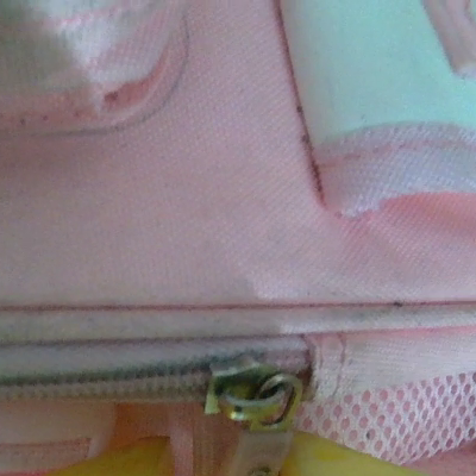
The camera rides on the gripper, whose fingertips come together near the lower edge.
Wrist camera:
the metal zip slider @ 256,395 range from camera:
73 millimetres
L/R offset from the gripper to the metal zip slider @ 256,395:
4 millimetres right
the metal zip slider @ 256,395 above/below tool axis (wrist cam):
24 millimetres up
